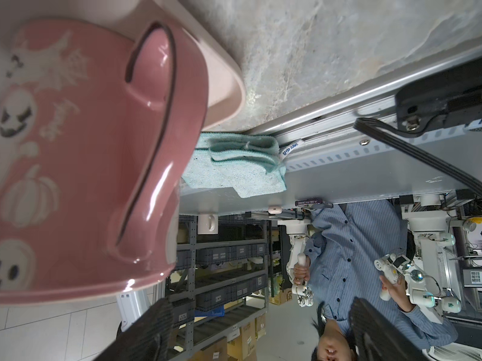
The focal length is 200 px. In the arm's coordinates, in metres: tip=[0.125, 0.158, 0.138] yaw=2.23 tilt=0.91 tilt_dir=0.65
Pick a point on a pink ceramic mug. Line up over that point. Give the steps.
Pink ceramic mug: at (102, 109)
Where the gripper would land: (260, 54)
Error right in the picture ≈ -0.071 m
Error up in the picture ≈ 0.017 m (measured in the arm's xy plane; from this camera angle, the point appears below the landing spot)
Picture right, in the arm's axes = (cos(yaw), sin(yaw)) = (cos(2.23), sin(2.23)) = (-0.612, 0.790)
Picture up, in the arm's axes = (-sin(yaw), cos(yaw)) = (-0.790, -0.612)
Move = error right × picture right + error up × picture up = -0.071 × (-0.612, 0.790) + 0.017 × (-0.790, -0.612) = (0.030, -0.066) m
Goal = tip + move = (0.125, 0.158) + (0.030, -0.066) = (0.155, 0.092) m
Length of the move = √(0.030² + (-0.066)²) = 0.072 m
Already lined up (within 0.02 m)? 0.072 ≥ 0.02, so no
